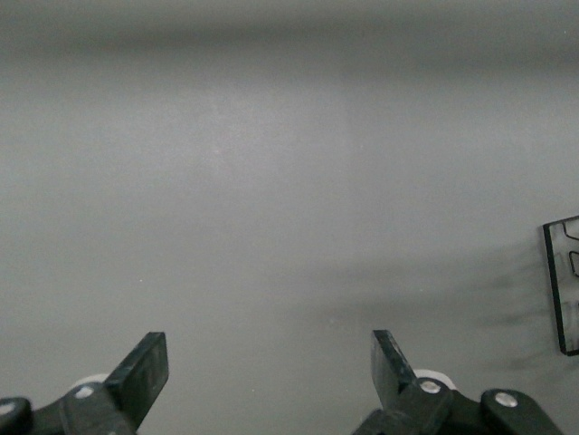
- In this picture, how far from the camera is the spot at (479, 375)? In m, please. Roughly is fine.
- Depth: 0.59m.
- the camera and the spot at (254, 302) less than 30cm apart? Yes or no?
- no
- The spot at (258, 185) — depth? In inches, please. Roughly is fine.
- I'd estimate 23in.
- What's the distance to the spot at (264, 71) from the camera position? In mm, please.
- Roughly 554mm.
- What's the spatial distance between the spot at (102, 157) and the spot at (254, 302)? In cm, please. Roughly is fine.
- That's roughly 35cm.
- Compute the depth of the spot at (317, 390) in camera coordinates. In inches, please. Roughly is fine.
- I'd estimate 24in.
